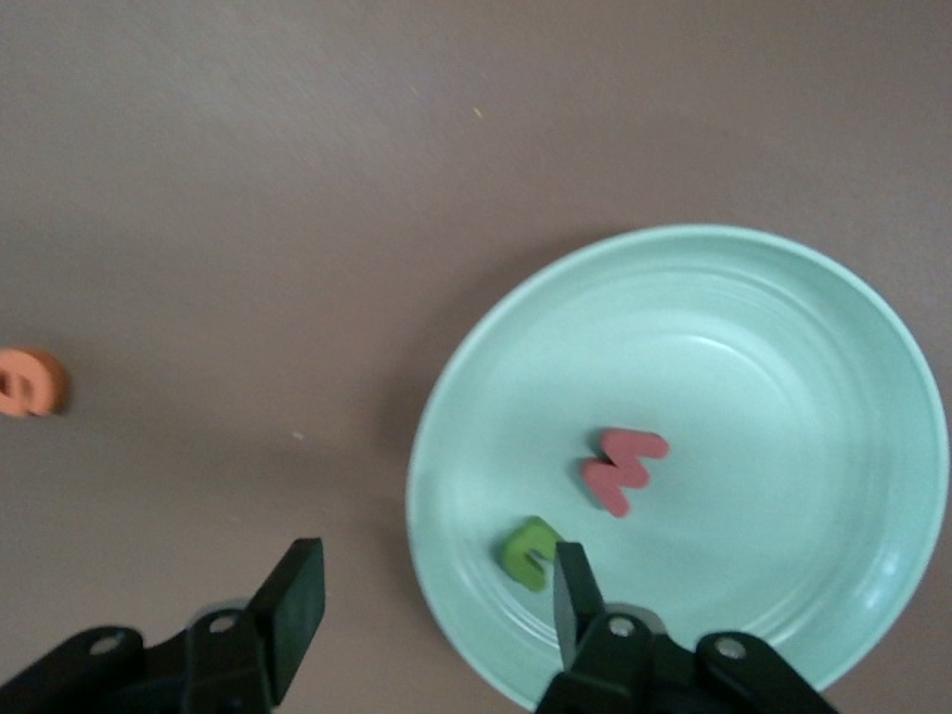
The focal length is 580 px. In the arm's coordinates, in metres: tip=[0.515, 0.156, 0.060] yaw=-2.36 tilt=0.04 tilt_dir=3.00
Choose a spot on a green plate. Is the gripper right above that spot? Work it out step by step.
Green plate: pixel (784, 524)
Going straight down, the gripper lands at: (445, 498)
Gap right in the image ≈ 0.137 m
Gap up in the image ≈ -0.019 m
Image right, in the arm's axes = (cos(yaw), sin(yaw)) = (cos(-2.36), sin(-2.36)) = (-0.710, -0.704)
Image up, in the arm's axes = (-sin(yaw), cos(yaw)) = (0.704, -0.710)
Move = gap right × image right + gap up × image up = 0.137 × (-0.710, -0.704) + (-0.019) × (0.704, -0.710) = (-0.111, -0.083) m
Goal = tip + move = (0.515, 0.156) + (-0.111, -0.083) = (0.404, 0.073) m
Length of the move = √((-0.111)² + (-0.083)²) = 0.139 m
Lined up (within 0.02 m)? 0.139 ≥ 0.02, so no
